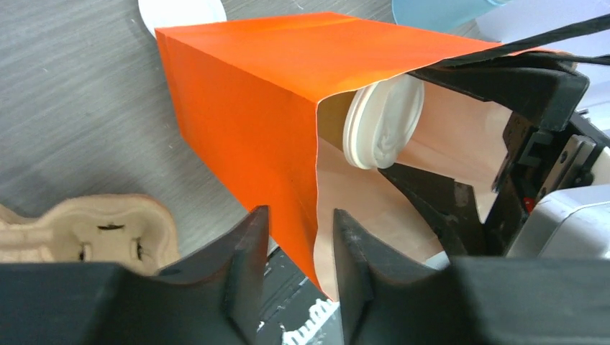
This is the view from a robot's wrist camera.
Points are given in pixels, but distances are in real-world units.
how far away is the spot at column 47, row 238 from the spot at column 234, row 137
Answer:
I'd say 6.9 in.
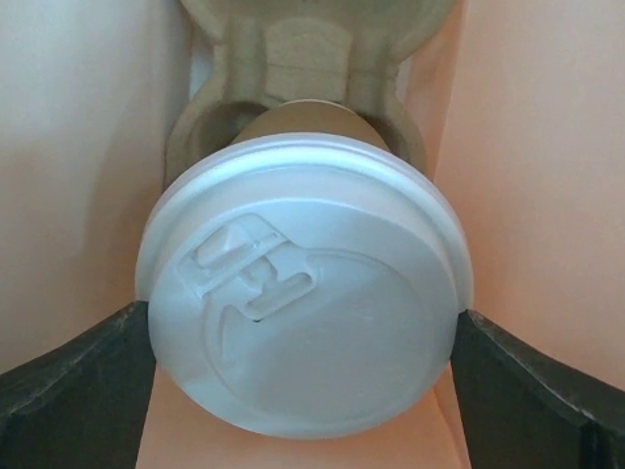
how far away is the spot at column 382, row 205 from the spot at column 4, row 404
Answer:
I'd say 3.3 in.
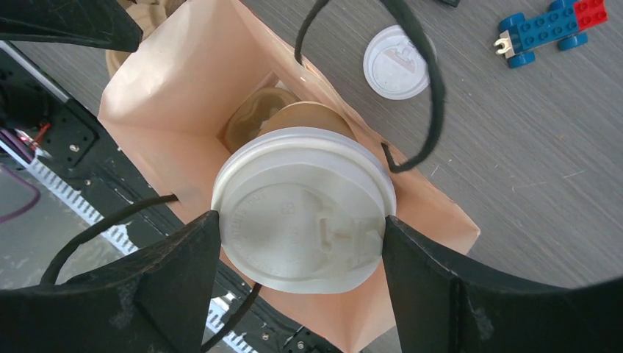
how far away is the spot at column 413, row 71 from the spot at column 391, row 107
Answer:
I'd say 2.1 in.
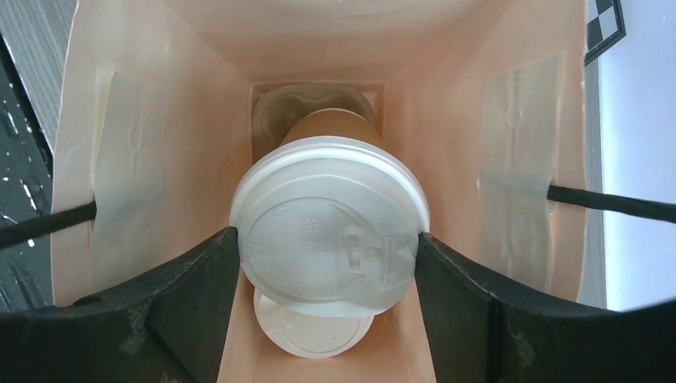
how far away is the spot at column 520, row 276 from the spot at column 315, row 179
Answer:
I'd say 4.3 in.
